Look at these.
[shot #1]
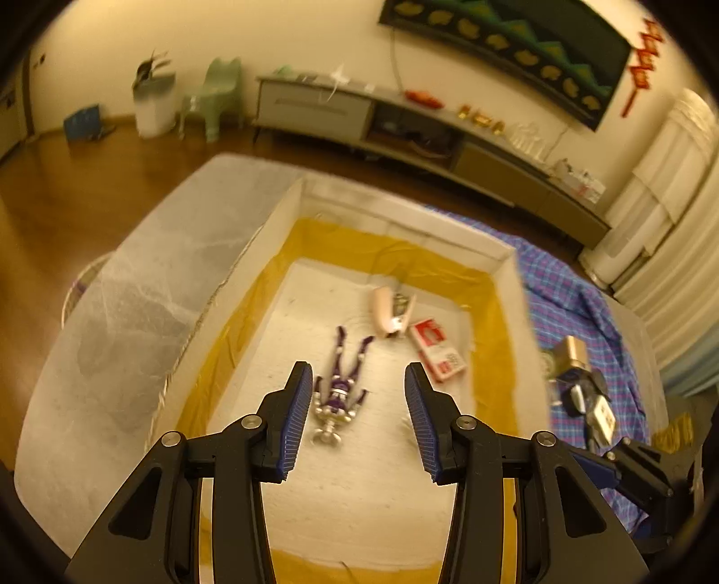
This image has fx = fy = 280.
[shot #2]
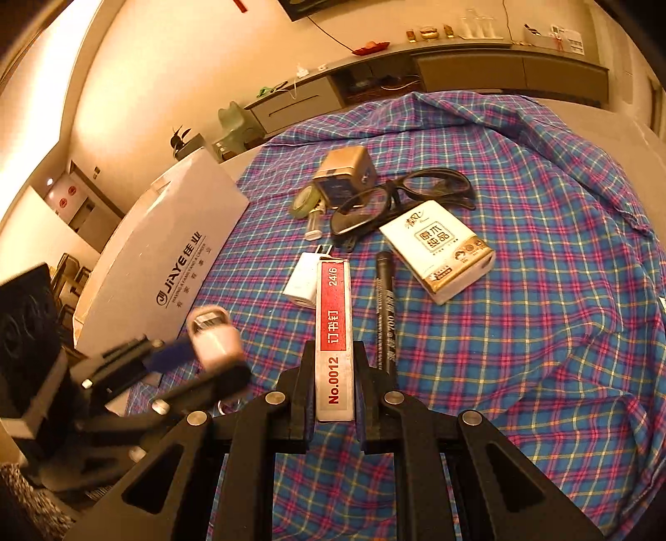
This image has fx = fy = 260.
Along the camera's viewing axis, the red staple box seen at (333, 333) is 10.0 cm out.
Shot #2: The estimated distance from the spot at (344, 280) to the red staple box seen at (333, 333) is 2.4 cm.
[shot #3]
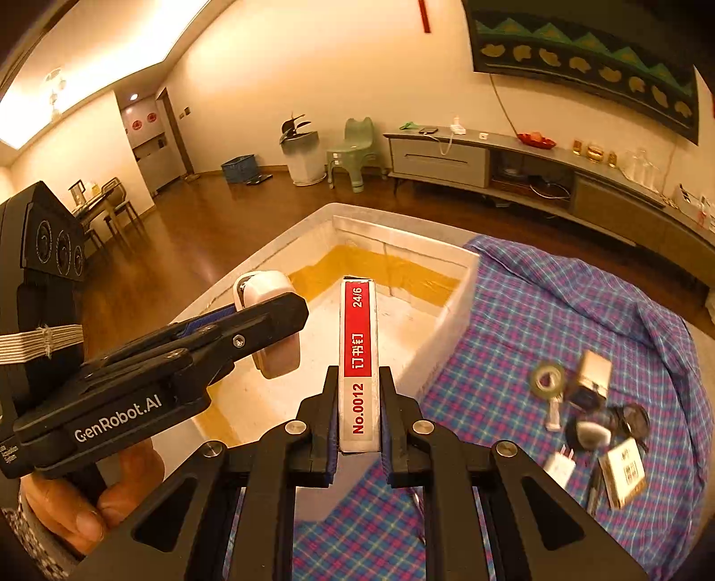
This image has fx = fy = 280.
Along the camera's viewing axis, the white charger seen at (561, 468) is 17.9 cm out.
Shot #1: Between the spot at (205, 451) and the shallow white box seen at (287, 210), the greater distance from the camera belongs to the shallow white box seen at (287, 210).
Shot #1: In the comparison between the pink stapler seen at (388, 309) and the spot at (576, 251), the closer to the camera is the pink stapler seen at (388, 309).
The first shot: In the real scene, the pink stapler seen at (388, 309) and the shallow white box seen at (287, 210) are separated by 14.0 cm, point to point.
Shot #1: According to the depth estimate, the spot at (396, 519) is 18.1 cm from the camera.
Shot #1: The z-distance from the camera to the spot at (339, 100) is 109.8 cm.
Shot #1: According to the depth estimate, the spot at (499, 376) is 21.5 cm from the camera.
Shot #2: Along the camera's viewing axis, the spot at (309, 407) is 7.8 cm out.
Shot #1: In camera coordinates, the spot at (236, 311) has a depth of 17.7 cm.
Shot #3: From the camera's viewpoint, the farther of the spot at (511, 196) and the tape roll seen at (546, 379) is the spot at (511, 196).
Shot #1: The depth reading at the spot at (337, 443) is 21.6 cm.
